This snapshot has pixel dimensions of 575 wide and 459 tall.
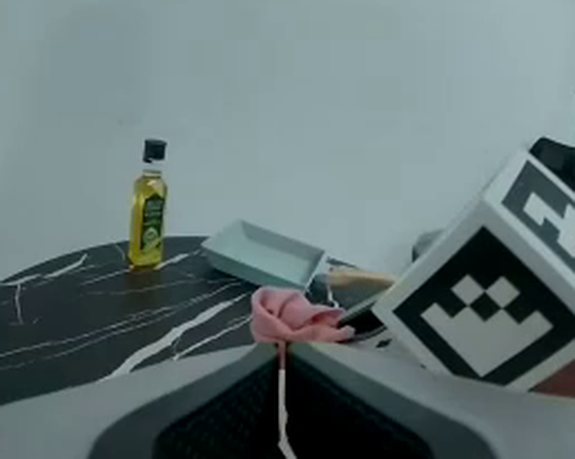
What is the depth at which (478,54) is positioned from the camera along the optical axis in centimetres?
100.3

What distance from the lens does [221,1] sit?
2.312ft

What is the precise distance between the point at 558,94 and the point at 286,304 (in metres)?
1.74

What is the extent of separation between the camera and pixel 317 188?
1.01 metres

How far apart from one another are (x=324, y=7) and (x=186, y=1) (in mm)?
371

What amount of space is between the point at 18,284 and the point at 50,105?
504mm

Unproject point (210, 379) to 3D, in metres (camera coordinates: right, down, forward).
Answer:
(-0.020, 0.041, 0.087)

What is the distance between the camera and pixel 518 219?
0.333ft

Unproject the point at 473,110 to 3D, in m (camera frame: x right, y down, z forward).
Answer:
(0.691, -0.424, 1.093)

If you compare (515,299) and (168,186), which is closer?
(515,299)

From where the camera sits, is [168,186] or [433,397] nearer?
[433,397]

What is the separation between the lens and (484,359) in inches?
4.52

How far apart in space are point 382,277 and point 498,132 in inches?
40.35

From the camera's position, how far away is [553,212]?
11.2cm

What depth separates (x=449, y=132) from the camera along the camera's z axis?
1.09m

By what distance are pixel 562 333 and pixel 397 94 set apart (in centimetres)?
101.6

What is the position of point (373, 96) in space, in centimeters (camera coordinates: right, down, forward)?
(26.1, -39.6, 94.2)

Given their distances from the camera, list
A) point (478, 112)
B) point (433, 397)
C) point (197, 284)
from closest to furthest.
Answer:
point (433, 397) → point (197, 284) → point (478, 112)

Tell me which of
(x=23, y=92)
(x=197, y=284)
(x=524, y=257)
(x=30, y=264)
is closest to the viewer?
(x=524, y=257)

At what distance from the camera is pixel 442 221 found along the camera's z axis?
126.2cm

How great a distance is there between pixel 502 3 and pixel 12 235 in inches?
70.16

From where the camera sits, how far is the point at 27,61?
61.7 cm

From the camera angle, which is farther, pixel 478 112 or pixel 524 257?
pixel 478 112
